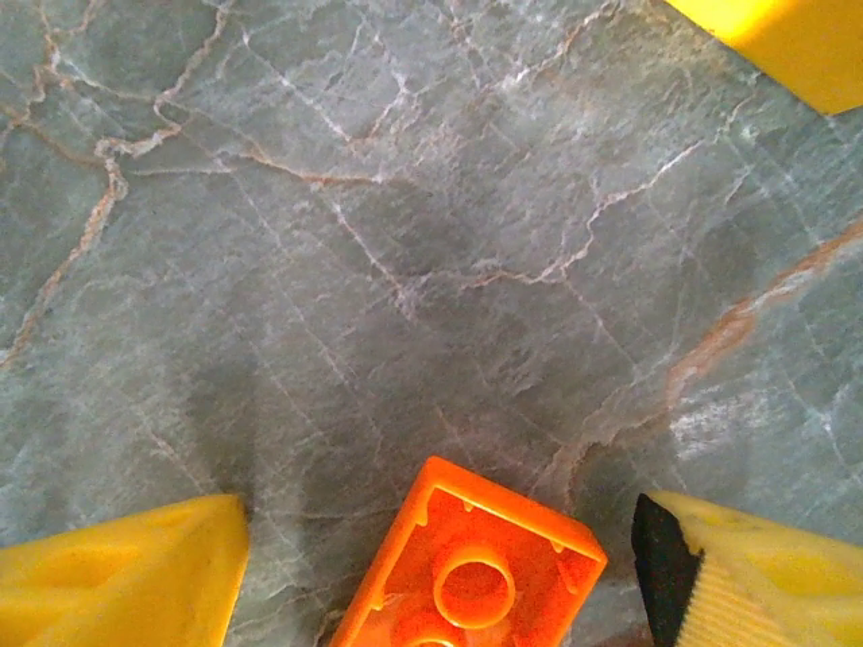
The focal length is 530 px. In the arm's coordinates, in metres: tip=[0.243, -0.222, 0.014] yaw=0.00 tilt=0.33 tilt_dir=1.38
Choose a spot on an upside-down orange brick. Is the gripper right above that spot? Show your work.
Upside-down orange brick: pixel (467, 566)
Spot straight below the gripper: (431, 521)
Offset right in the picture ≈ 0.006 m
Offset up in the picture ≈ -0.006 m
Picture right, in the arm's axes = (cos(yaw), sin(yaw)) = (cos(0.00), sin(0.00)) = (1.000, 0.000)
Picture up, in the arm's axes = (-sin(yaw), cos(yaw)) = (0.000, 1.000)
Move = offset right × picture right + offset up × picture up = 0.006 × (1.000, 0.000) + (-0.006) × (0.000, 1.000) = (0.006, -0.006) m
Goal = tip + move = (0.243, -0.222) + (0.006, -0.006) = (0.249, -0.228) m
Distance to move = √(0.006² + (-0.006)²) = 0.008 m
Lined up (within 0.02 m)? 0.008 < 0.02, so yes
